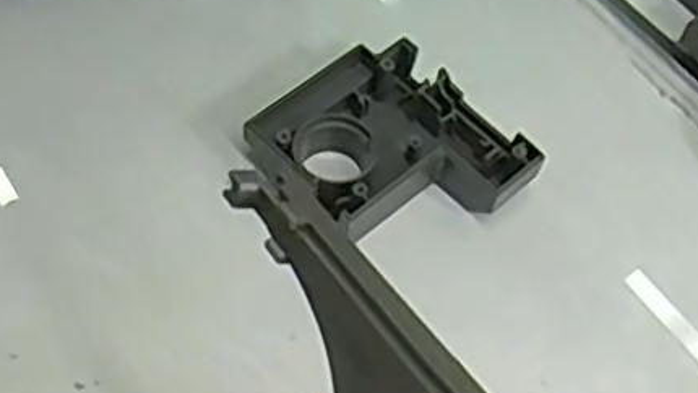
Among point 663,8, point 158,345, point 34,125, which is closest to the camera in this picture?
point 158,345

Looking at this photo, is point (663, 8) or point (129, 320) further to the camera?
point (663, 8)

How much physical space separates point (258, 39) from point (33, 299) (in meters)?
0.143

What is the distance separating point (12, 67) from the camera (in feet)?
1.305

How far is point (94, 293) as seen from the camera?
1.167 feet

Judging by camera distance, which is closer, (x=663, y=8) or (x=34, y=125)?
(x=34, y=125)

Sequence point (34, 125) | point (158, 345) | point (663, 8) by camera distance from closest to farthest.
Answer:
point (158, 345)
point (34, 125)
point (663, 8)

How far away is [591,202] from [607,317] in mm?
47

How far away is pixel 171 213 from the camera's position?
376 millimetres

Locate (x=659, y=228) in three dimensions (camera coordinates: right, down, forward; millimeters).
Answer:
(115, 12, 389)

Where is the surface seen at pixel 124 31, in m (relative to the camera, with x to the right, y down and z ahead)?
(-0.093, -0.068, 0.413)

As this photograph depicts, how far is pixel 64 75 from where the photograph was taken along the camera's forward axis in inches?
15.71

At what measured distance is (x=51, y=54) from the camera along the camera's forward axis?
0.405 meters

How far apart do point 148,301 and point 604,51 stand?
21.7cm

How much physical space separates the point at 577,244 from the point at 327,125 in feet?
0.335

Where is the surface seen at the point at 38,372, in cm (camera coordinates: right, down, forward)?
(-10.5, 5.9, 33.5)

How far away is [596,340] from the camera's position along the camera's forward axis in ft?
1.191

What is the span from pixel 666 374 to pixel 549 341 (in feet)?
0.132

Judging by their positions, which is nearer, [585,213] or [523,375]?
[523,375]

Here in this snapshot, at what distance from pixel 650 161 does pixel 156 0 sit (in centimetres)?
21.2

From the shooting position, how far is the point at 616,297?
37.3 cm

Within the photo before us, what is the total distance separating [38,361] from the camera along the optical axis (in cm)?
33.7

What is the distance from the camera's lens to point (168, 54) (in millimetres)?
408
